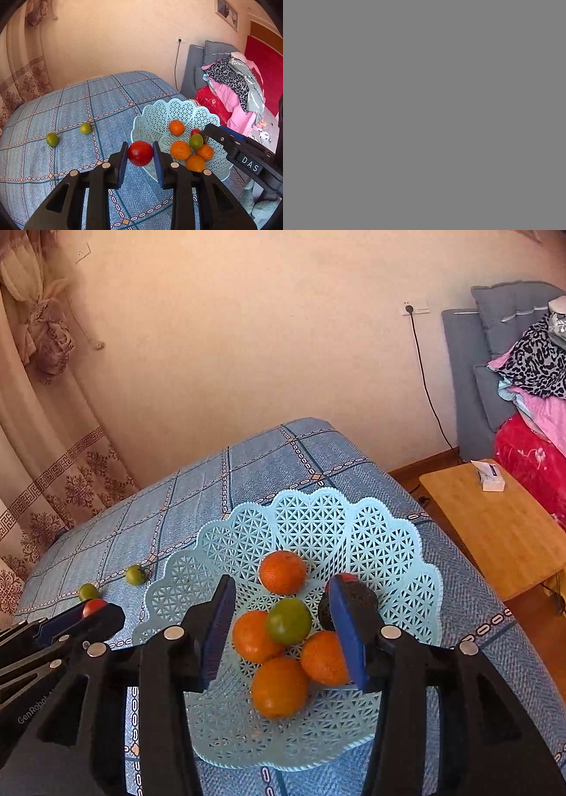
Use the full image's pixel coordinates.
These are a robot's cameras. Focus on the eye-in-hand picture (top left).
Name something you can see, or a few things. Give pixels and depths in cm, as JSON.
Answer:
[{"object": "blue checked bed cover", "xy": [70, 106], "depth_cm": 31.8}, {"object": "pale blue lattice basket", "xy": [159, 113], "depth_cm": 25.7}, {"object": "red tomato", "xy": [140, 153], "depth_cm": 10.9}]

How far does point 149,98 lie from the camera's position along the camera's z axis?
0.348m

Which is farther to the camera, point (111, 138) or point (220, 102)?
point (220, 102)

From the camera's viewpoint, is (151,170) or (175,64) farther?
(175,64)

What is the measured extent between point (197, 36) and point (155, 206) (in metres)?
1.759

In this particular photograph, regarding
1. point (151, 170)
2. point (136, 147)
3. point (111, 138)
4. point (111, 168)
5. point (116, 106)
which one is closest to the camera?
point (111, 168)

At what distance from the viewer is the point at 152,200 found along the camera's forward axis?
5.91 inches

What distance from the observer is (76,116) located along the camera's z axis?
28.6 cm

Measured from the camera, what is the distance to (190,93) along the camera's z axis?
1458 millimetres

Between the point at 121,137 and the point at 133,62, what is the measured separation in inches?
41.66

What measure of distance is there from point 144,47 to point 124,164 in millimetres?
1213

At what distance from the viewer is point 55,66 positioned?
74.9 cm

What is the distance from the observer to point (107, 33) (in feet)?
2.534

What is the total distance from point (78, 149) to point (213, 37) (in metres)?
2.108

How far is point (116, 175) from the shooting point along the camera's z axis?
7.3cm

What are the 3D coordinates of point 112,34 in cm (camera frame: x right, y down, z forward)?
(-26.9, -78.5, 80.2)

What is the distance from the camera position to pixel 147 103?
331 mm

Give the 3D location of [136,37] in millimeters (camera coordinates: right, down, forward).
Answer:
(-44, -818, 897)
